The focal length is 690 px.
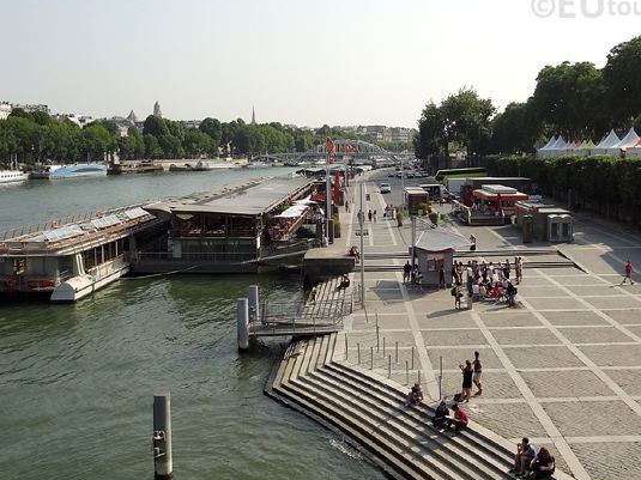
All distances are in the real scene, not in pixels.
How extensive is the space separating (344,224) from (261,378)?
40.7m

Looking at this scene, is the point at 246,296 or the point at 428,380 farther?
the point at 246,296

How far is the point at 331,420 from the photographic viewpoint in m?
23.5

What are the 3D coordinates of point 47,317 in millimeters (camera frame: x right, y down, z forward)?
(-15132, 4316, 38109)

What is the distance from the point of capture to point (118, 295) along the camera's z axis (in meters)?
43.5

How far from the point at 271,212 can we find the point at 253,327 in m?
31.7

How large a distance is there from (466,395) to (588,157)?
48.5 meters

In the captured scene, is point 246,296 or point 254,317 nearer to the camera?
point 254,317

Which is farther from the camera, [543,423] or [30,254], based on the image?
[30,254]

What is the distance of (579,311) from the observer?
33.1 metres

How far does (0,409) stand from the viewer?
25.4 meters

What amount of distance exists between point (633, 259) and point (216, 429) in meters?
32.3

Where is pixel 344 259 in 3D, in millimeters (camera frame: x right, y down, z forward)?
(1519, 1220, 43715)

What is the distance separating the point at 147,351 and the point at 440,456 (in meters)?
16.7

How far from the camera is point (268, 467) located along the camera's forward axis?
2099 centimetres

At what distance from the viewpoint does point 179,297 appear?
42768 millimetres

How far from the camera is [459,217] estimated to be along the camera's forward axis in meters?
68.9

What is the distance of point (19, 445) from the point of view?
22.5 metres

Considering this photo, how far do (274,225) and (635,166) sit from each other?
97.2 feet

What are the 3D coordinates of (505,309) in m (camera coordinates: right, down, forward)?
(9.10, 3.43, 33.96)

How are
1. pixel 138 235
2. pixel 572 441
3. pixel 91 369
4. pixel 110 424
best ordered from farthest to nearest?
pixel 138 235 > pixel 91 369 > pixel 110 424 > pixel 572 441

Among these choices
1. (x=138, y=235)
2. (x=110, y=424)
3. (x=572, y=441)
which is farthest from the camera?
(x=138, y=235)

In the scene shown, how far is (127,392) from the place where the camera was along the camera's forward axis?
2701 cm
